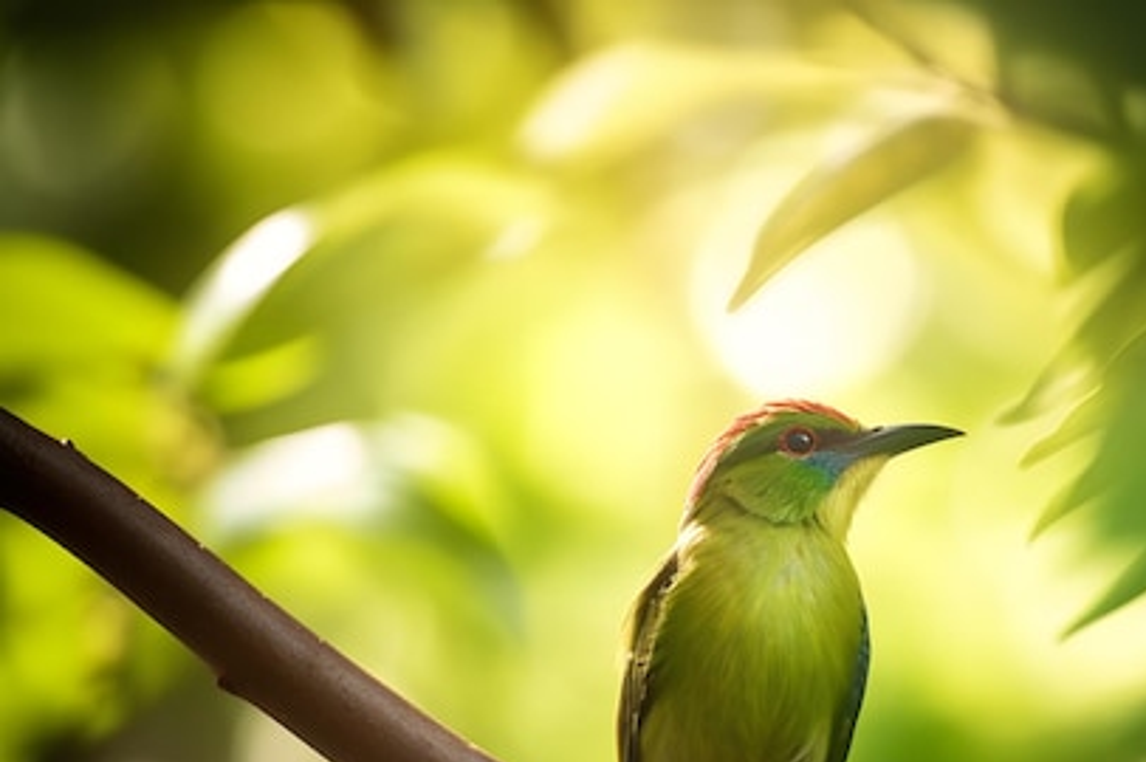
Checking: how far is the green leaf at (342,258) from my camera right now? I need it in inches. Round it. 22
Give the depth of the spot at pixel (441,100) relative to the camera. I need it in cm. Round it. 71
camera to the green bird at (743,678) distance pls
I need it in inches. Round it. 25
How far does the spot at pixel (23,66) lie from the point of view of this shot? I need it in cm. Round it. 73
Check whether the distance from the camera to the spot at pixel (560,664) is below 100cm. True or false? True
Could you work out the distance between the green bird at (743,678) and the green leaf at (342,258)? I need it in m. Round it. 0.13
